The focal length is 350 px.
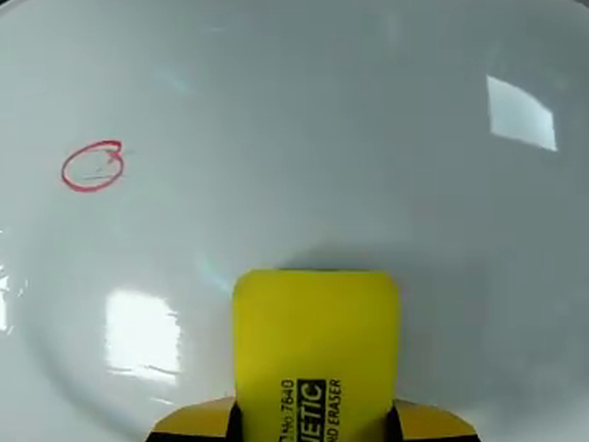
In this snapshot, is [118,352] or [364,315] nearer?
[364,315]

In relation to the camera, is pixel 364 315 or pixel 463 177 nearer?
pixel 364 315

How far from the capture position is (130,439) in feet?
0.392

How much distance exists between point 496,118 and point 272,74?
3.80 inches

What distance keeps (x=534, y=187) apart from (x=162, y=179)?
0.154 m

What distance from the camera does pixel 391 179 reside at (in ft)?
0.410

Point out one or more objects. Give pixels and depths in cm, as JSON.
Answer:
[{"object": "yellow eraser", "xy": [314, 364], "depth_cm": 8.9}]

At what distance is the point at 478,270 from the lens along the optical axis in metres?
0.118

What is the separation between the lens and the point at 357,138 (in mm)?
128

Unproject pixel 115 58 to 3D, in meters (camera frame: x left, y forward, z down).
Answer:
(0.091, 0.145, -0.085)

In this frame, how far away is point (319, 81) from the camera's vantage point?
0.436ft

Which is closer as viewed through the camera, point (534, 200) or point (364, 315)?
point (364, 315)

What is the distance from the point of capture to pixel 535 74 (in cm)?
12.6

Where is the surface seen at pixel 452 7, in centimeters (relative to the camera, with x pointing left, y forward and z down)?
(-7.5, 13.4, -10.8)

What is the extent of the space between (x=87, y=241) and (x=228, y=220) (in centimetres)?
6.7

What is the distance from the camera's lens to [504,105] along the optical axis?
4.93 inches

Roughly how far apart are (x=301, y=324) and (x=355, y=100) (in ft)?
0.291

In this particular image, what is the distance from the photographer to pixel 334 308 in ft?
0.301
